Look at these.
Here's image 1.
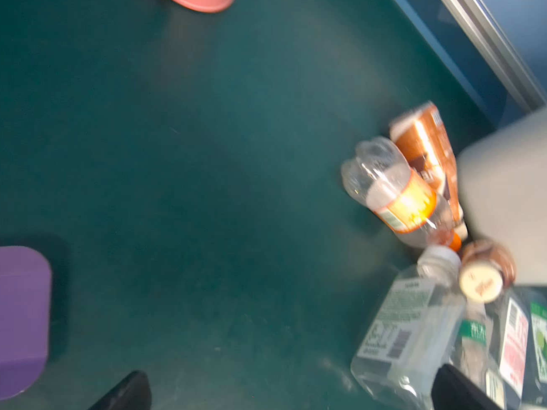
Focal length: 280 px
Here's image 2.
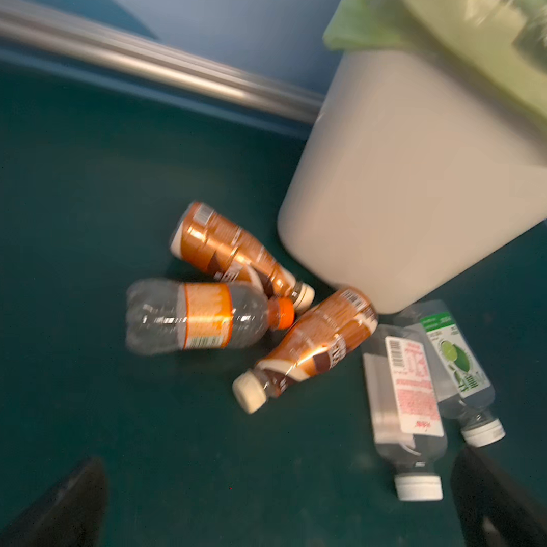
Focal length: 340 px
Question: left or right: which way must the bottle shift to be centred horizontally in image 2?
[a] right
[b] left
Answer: [a]

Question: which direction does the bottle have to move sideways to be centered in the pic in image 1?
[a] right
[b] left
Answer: [b]

